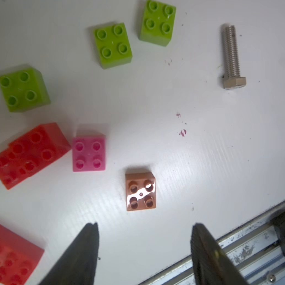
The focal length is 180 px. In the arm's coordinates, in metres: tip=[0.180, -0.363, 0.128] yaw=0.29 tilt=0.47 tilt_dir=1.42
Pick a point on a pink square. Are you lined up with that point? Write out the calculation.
Pink square: pixel (89, 154)
Where the gripper would land: (124, 173)
Error right in the image ≈ -0.035 m
Error up in the image ≈ 0.023 m
Image right, in the arm's axes = (cos(yaw), sin(yaw)) = (cos(0.29), sin(0.29)) = (0.958, 0.286)
Image up, in the arm's axes = (-sin(yaw), cos(yaw)) = (-0.286, 0.958)
Move = error right × image right + error up × image up = -0.035 × (0.958, 0.286) + 0.023 × (-0.286, 0.958) = (-0.040, 0.012) m
Goal = tip + move = (0.180, -0.363) + (-0.040, 0.012) = (0.140, -0.351) m
Length of the move = √((-0.040)² + 0.012²) = 0.042 m
Lined up (within 0.02 m)? 0.042 ≥ 0.02, so no
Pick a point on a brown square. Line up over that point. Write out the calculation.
Brown square: pixel (139, 191)
Where the gripper would land: (124, 173)
Error right in the image ≈ 0.015 m
Error up in the image ≈ -0.015 m
Image right, in the arm's axes = (cos(yaw), sin(yaw)) = (cos(0.29), sin(0.29)) = (0.958, 0.286)
Image up, in the arm's axes = (-sin(yaw), cos(yaw)) = (-0.286, 0.958)
Move = error right × image right + error up × image up = 0.015 × (0.958, 0.286) + (-0.015) × (-0.286, 0.958) = (0.019, -0.010) m
Goal = tip + move = (0.180, -0.363) + (0.019, -0.010) = (0.199, -0.373) m
Length of the move = √(0.019² + (-0.010)²) = 0.021 m
Lined up before moving (within 0.02 m)? 0.021 ≥ 0.02, so no
